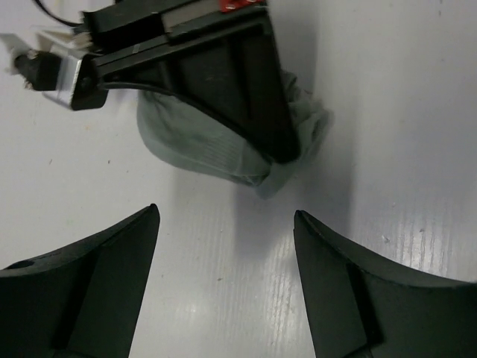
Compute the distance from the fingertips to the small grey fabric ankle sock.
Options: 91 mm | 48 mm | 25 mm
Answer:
91 mm
